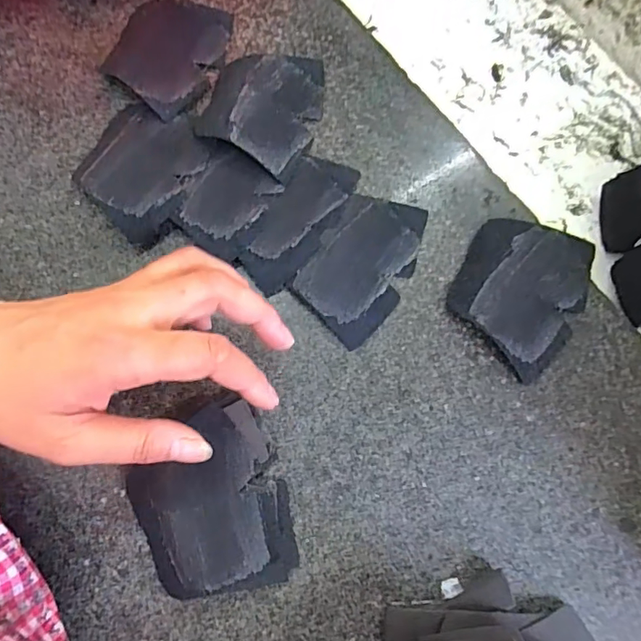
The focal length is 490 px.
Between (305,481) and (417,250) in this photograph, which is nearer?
(305,481)

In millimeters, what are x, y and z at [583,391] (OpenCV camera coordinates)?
(158, 44, 307)

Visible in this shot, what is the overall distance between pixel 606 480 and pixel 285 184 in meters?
0.26

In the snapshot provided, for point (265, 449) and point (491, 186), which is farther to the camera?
point (491, 186)

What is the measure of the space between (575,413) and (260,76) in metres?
0.29

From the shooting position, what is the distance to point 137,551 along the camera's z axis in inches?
10.26

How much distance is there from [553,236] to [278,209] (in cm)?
17.3

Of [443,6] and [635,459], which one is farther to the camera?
[443,6]

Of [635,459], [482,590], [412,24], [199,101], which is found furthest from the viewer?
[412,24]

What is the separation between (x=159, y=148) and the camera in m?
0.32

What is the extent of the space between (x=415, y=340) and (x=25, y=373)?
215mm

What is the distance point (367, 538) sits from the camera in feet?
0.90

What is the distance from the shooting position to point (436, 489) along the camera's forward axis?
0.932 feet

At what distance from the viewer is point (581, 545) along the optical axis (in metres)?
0.28

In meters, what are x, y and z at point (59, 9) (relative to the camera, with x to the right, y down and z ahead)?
(-0.191, -0.225, 0.353)

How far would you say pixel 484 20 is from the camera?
40.3 centimetres

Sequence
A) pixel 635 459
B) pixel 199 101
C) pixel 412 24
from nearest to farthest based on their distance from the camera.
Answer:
pixel 635 459
pixel 199 101
pixel 412 24

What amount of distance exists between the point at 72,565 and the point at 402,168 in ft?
1.04

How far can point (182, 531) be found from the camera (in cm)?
25.0

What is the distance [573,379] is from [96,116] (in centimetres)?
35.5

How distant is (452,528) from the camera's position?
0.915 ft

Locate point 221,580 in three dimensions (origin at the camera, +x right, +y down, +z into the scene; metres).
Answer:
(-0.052, 0.136, 0.245)

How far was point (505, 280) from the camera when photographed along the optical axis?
30.8 cm
